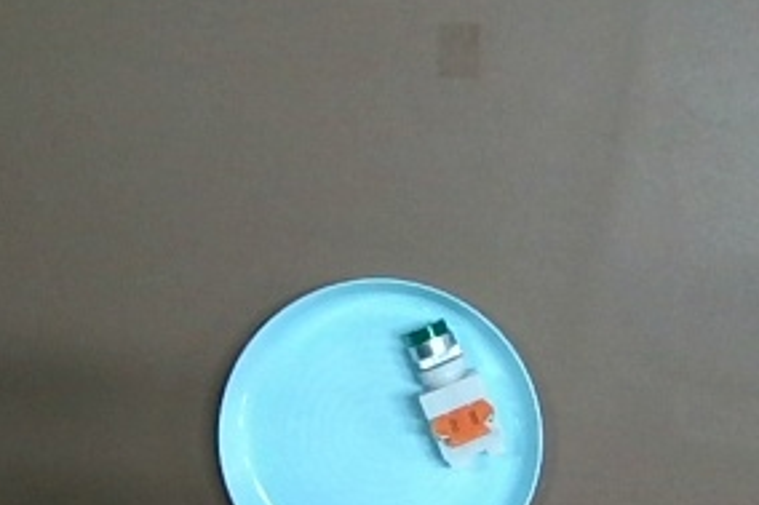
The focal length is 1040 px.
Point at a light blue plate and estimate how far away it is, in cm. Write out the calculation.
Location: (343, 484)
Edge pixels: (220, 438), (541, 438)
Size in the image = 541 − 220 = 321 px
Actual size ≈ 18.4 cm
Depth = focal length × actual size ÷ size in the image = 1040 × 18.4 ÷ 321 = 59.6 cm
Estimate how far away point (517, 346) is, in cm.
59.3
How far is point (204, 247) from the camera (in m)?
0.591
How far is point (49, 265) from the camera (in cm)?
59.6
